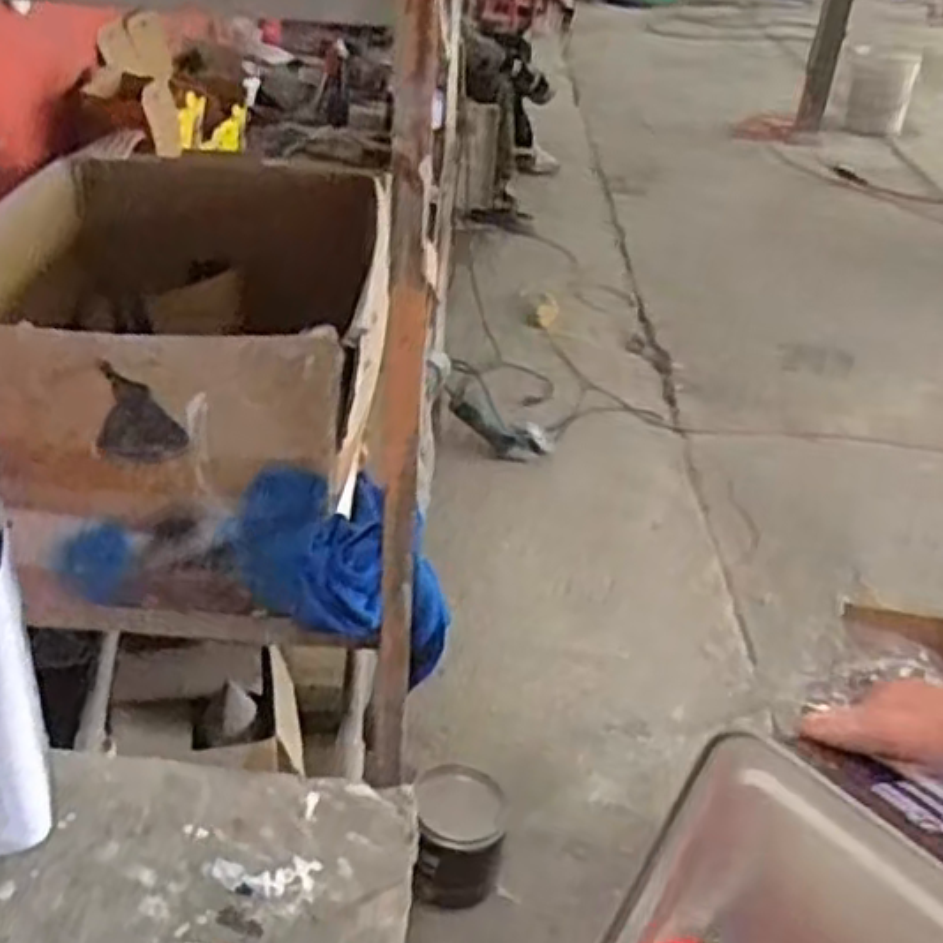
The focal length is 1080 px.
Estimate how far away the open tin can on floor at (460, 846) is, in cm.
157.6
